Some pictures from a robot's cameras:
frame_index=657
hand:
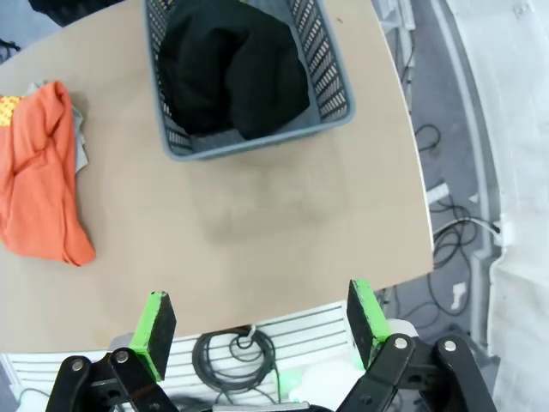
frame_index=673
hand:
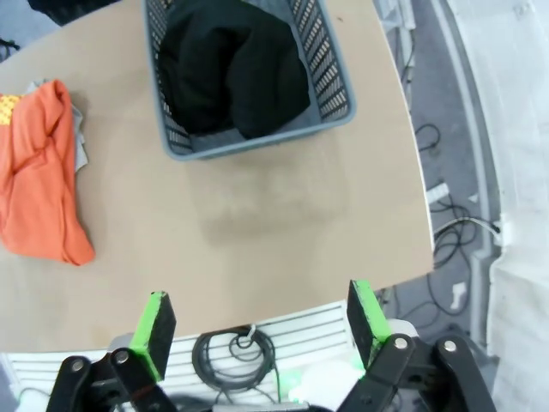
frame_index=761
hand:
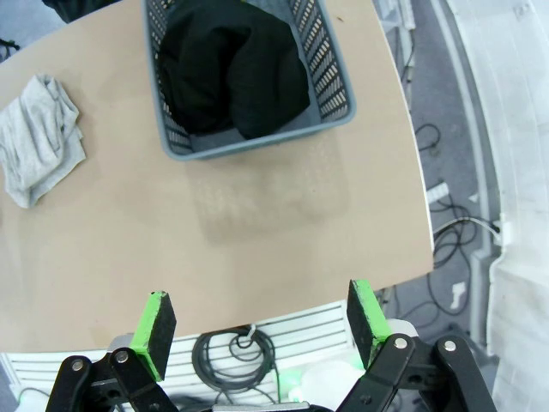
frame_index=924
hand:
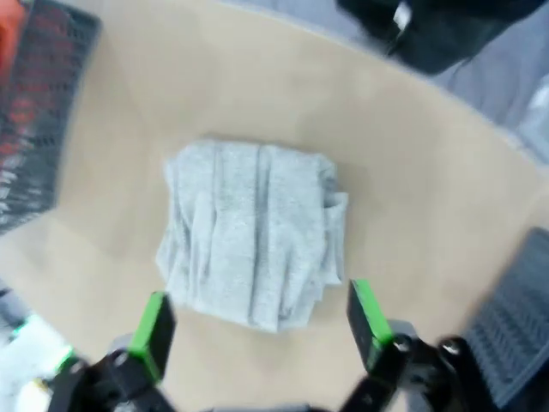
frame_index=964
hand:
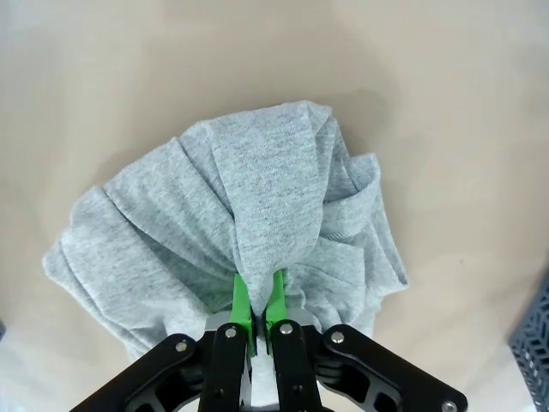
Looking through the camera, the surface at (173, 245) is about 134 mm away.
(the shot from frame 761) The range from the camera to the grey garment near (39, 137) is 377 mm.
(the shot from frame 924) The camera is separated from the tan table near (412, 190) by 279 mm.
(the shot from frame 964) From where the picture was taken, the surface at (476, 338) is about 236 mm away.
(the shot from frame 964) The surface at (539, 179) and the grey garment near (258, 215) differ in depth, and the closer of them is the grey garment near (258, 215).
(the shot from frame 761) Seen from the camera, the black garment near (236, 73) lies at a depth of 298 mm.
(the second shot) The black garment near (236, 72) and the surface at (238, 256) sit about 269 mm from each other.
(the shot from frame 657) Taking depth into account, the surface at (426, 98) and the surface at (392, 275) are 1230 mm apart.
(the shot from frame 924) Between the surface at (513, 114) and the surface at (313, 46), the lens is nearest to the surface at (313, 46).
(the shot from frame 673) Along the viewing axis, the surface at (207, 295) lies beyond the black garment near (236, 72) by 172 mm.
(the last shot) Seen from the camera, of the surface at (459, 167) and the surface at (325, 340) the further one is the surface at (459, 167).
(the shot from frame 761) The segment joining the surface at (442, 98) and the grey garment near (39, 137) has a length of 1630 mm.
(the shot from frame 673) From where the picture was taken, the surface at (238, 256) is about 468 mm away.
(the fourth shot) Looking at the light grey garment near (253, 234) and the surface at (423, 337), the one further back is the surface at (423, 337).
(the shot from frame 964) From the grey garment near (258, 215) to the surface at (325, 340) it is 55 mm.
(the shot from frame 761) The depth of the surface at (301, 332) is 635 mm.
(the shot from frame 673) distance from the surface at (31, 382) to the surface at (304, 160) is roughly 933 mm
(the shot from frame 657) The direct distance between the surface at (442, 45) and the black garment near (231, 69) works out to 1582 mm.
